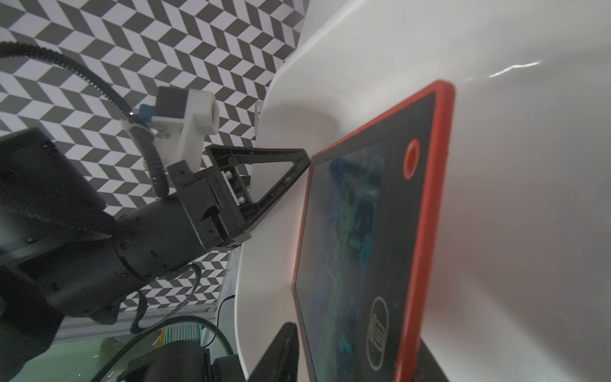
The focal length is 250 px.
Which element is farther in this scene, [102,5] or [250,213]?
[102,5]

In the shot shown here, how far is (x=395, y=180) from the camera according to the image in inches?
3.11

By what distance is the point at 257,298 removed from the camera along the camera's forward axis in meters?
0.228

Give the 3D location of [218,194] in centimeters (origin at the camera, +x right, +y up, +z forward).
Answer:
(-6.1, -0.3, 17.9)

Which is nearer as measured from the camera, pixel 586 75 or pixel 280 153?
pixel 586 75

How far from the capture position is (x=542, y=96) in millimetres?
99

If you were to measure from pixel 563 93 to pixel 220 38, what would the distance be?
0.470 metres

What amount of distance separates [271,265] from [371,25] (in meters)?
0.197

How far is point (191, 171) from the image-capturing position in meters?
0.181

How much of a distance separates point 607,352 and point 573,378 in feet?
0.055

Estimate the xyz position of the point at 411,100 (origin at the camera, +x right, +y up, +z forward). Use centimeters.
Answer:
(3.4, 2.7, 7.5)

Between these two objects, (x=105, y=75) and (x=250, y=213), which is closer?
(x=250, y=213)

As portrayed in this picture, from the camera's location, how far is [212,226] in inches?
6.95

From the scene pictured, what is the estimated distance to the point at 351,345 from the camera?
9.4 centimetres

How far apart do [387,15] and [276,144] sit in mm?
140

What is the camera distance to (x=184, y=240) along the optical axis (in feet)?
0.645

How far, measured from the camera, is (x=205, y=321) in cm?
39.3
